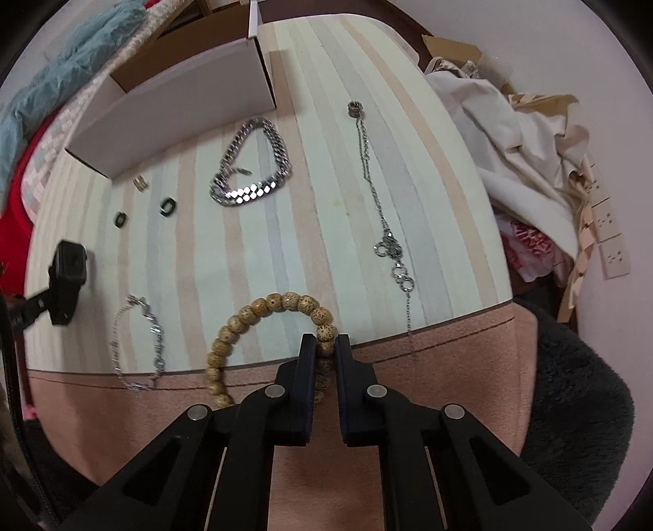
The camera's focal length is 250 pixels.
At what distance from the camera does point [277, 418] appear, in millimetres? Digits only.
66
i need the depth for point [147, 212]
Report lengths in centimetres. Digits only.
15.5
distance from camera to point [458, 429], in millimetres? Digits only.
52
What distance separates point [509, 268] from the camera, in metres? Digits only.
0.540
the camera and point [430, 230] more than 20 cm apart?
Nope.
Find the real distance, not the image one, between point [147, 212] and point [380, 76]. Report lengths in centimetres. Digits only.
22.5
